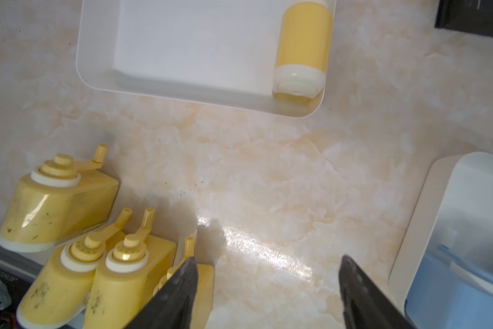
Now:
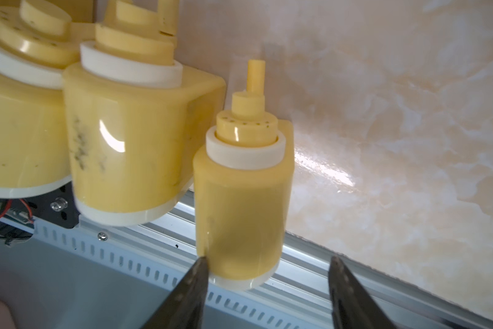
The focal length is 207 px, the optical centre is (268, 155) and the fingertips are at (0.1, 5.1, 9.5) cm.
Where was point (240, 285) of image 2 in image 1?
out of view
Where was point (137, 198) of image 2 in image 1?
[115, 328]
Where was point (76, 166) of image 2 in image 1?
[90, 312]
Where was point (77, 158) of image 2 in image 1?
[92, 308]
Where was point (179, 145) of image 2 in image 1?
[141, 295]
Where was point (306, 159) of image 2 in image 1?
[224, 289]
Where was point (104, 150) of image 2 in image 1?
[106, 303]
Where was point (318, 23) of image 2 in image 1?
[223, 216]
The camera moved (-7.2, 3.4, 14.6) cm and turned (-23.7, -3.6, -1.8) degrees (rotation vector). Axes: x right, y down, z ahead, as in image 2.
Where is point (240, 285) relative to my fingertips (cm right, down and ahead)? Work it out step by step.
Same point in image 1: out of view, so can't triangulate
Estimated depth ≈ 9.5 cm
Right of the camera ≈ -1.3 cm
Down from the camera ≈ 5.5 cm
Offset = (right, down, depth) - fingertips = (-1.3, 5.5, 9.5) - (0.1, 5.1, 9.5) = (-1.4, 0.4, 0.0) cm
Would closing now pinch that exact spot? yes
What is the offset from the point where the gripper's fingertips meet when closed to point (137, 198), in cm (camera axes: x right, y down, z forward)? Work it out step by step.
Same point in image 1: (115, 328)
Lens distortion: small, but non-square pixels can throw off triangulation
Estimated depth ≈ 8.7 cm
Right of the camera = (x - centre x) · depth / focal length = (137 - 268) · 8.7 / 207 = -5.5 cm
Down from the camera = (y - centre y) · depth / focal length = (198 - 155) · 8.7 / 207 = 1.8 cm
Offset = (right, down, depth) - fingertips = (-5.5, 1.8, 8.7) - (0.1, 5.1, 9.5) = (-5.6, -3.3, -0.8) cm
Would closing now pinch that exact spot? no
